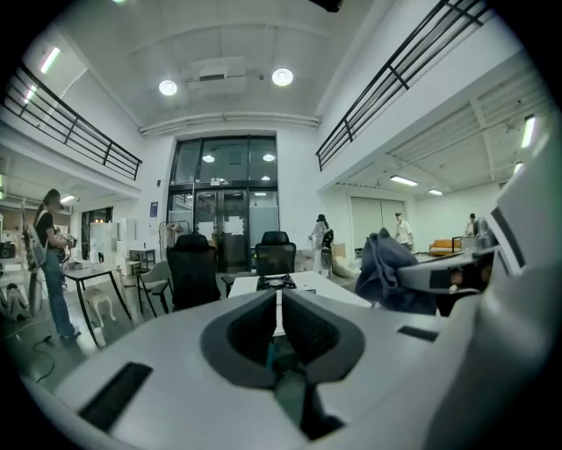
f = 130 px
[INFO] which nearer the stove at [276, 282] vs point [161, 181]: the stove at [276, 282]
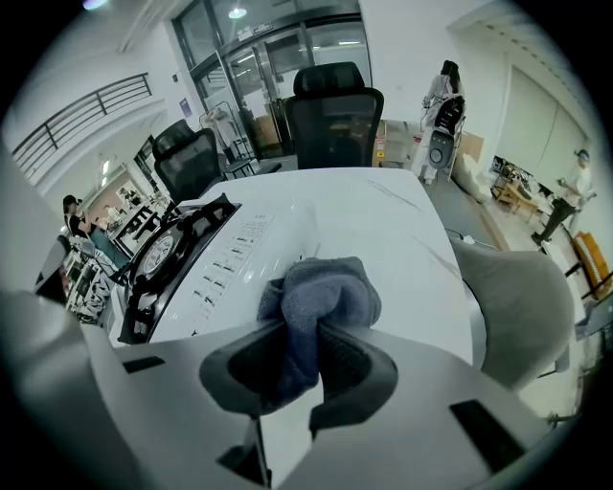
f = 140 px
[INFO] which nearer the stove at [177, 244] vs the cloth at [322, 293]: the cloth
